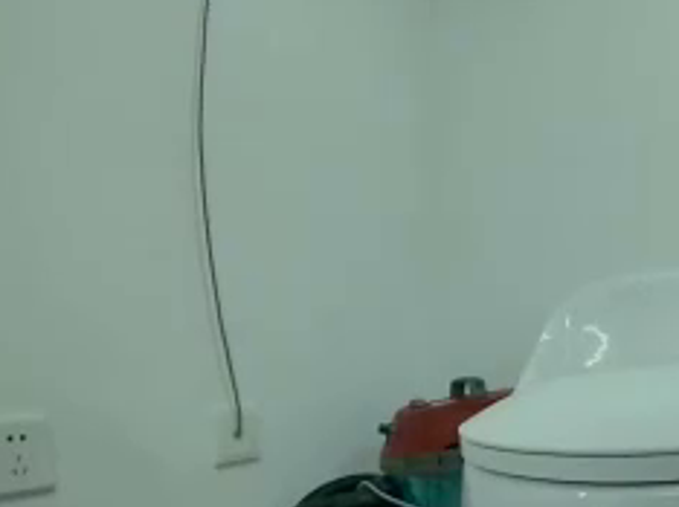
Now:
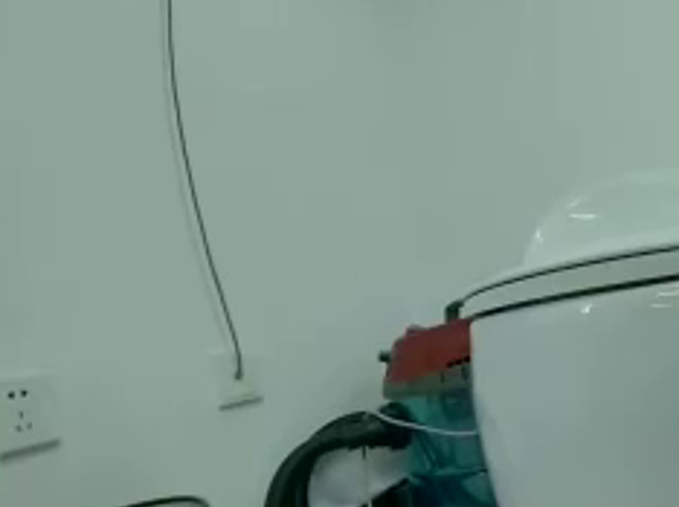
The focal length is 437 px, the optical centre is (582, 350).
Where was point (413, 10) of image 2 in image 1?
[451, 71]
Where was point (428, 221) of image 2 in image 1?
[445, 285]
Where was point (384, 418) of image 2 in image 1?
[378, 492]
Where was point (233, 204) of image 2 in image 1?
[250, 261]
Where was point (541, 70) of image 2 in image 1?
[570, 147]
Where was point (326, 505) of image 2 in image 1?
out of view
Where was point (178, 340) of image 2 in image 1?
[181, 396]
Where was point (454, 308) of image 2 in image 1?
[459, 385]
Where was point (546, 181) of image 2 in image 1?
[566, 259]
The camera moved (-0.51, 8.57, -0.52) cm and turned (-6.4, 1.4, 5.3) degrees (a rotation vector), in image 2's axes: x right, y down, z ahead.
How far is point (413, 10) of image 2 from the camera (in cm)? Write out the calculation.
In image 1: (451, 71)
Lens distortion: too large to triangulate
Depth by eye ~ 111.8 cm
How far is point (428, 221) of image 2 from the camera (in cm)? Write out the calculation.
In image 1: (445, 285)
Lens distortion: too large to triangulate
Depth by eye ~ 118.0 cm
